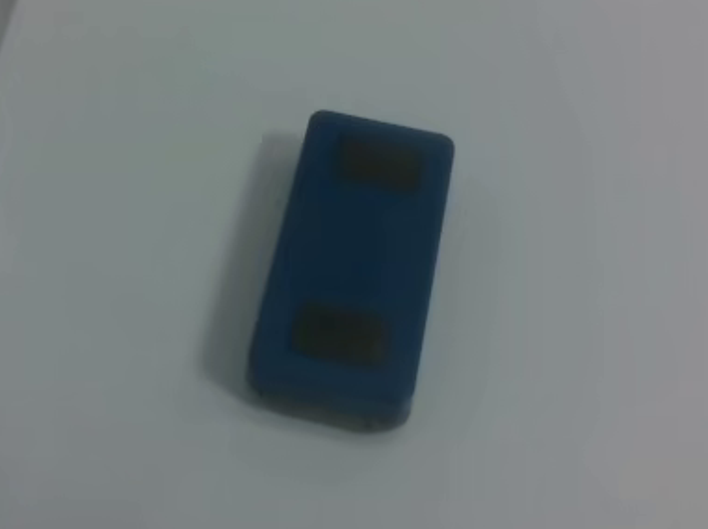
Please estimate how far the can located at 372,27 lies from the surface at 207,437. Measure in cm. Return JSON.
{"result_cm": null}
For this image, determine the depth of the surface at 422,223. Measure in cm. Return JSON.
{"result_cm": 40.0}
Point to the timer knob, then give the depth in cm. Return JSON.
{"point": null, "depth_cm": null}
